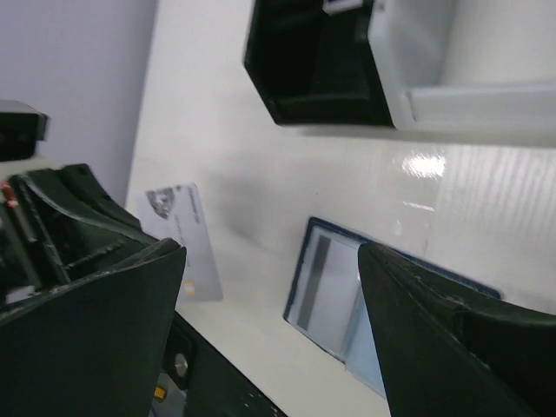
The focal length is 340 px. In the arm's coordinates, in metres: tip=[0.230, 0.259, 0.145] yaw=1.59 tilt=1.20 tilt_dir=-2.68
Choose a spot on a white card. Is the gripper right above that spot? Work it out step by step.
White card: pixel (170, 212)
Spot straight below the gripper: (413, 249)
Offset right in the image ≈ -0.111 m
Offset up in the image ≈ 0.025 m
Image right, in the arm's axes = (cos(yaw), sin(yaw)) = (cos(1.59), sin(1.59)) = (-0.019, 1.000)
Image up, in the arm's axes = (-sin(yaw), cos(yaw)) = (-1.000, -0.019)
Move = offset right * image right + offset up * image up = -0.111 * (-0.019, 1.000) + 0.025 * (-1.000, -0.019) = (-0.023, -0.111) m
Goal = tip + move = (0.230, 0.259) + (-0.023, -0.111) = (0.207, 0.148) m
Distance to move = sqrt((-0.023)^2 + (-0.111)^2) = 0.113 m
Lined up (within 0.02 m)? 0.113 >= 0.02, so no
